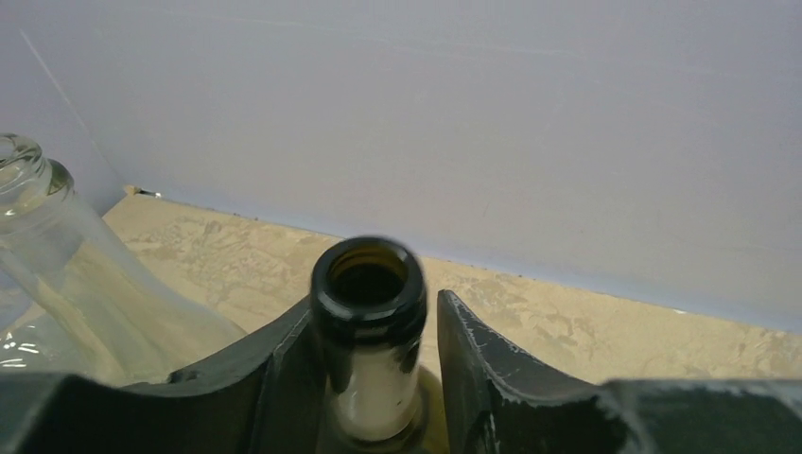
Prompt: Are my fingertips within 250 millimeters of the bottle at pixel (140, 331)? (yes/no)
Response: yes

